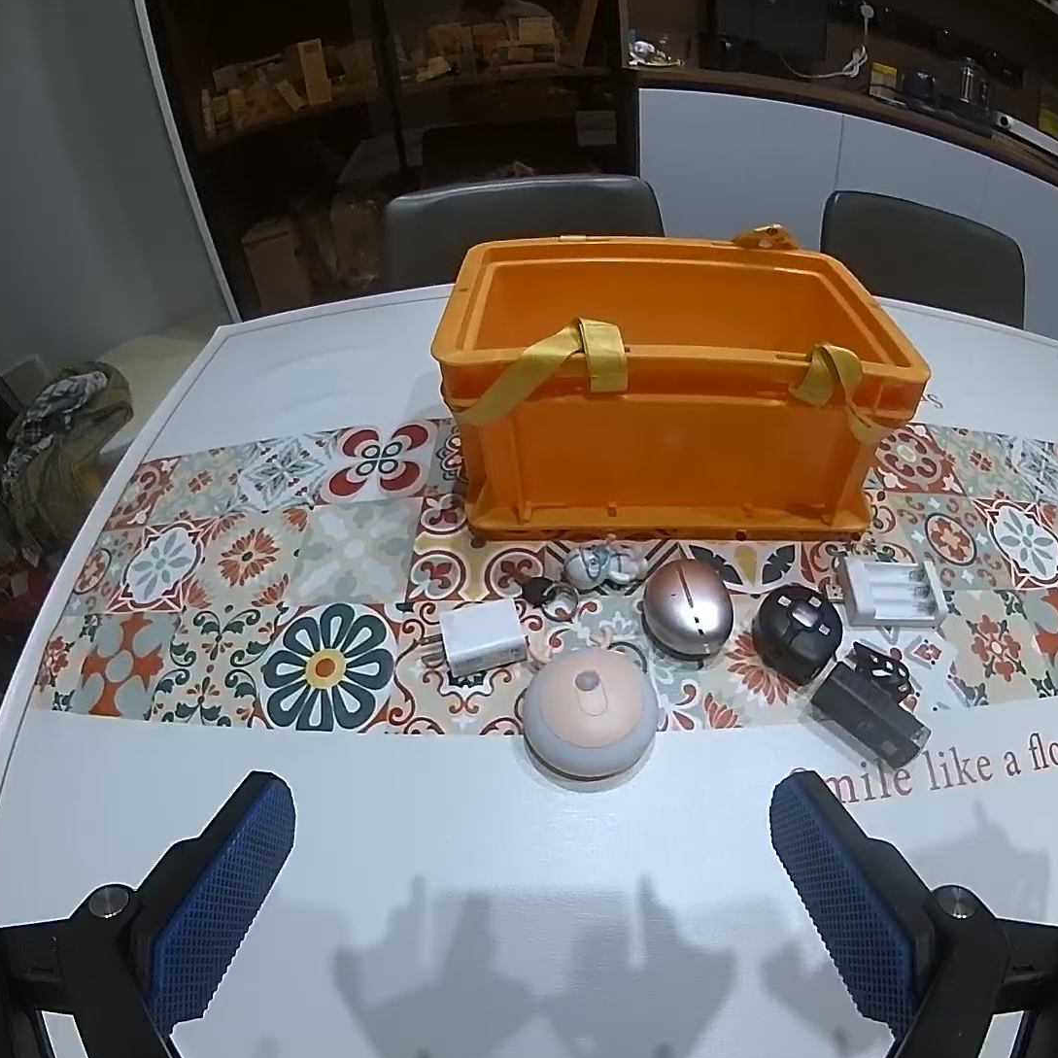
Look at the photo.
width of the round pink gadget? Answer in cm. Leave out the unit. 7.2
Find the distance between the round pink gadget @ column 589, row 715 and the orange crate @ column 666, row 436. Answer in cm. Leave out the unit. 17.0
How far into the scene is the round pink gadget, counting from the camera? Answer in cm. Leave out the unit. 30.0
